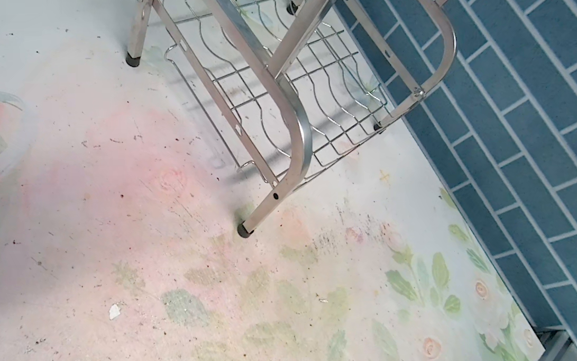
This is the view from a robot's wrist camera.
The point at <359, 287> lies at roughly 43.7 centimetres from the camera.
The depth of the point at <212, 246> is 35.3 centimetres.
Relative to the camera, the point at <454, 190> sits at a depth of 68.7 centimetres.
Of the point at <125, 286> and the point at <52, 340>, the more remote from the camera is the point at <125, 286>.
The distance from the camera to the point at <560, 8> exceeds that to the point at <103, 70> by 17.7 centimetres.
